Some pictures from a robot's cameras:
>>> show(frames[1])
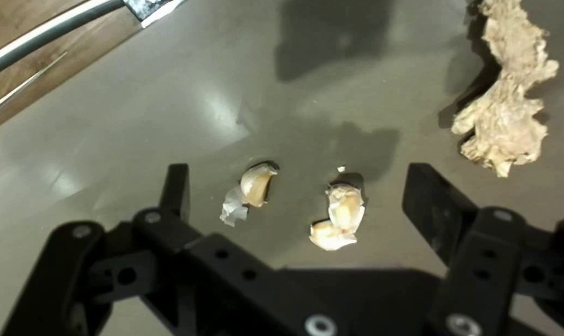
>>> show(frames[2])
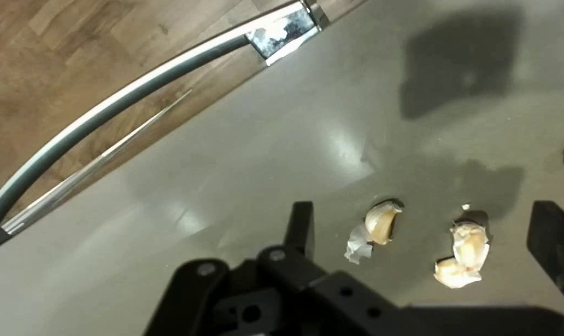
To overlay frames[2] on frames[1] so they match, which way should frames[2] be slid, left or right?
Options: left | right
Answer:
left
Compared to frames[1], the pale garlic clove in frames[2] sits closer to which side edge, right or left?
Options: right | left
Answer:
right
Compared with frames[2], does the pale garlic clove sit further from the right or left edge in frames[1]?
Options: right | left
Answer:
right
